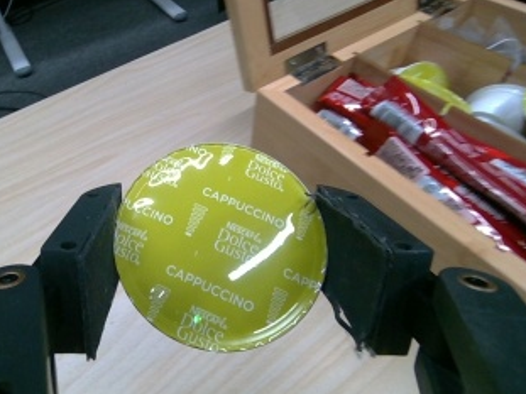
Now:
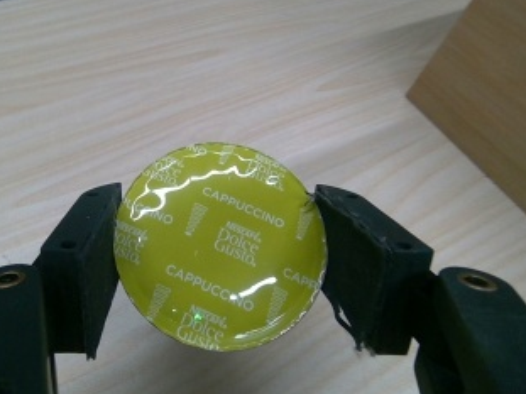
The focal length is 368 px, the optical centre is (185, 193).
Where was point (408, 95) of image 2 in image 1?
hidden
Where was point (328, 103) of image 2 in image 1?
hidden
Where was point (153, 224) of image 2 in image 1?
moved
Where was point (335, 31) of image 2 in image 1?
[199, 121]
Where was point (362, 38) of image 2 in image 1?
[219, 123]
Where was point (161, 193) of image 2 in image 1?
moved
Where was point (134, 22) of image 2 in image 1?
[46, 144]
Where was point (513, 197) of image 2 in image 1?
hidden
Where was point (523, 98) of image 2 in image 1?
[299, 169]
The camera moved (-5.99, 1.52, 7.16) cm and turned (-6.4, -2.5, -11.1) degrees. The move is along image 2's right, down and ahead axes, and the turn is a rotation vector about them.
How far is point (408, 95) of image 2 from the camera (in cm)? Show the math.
In image 1: hidden, so can't triangulate
Depth by eye ~ 21.1 cm
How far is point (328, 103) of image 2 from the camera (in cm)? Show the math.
In image 1: hidden, so can't triangulate
Depth by eye ~ 20.9 cm
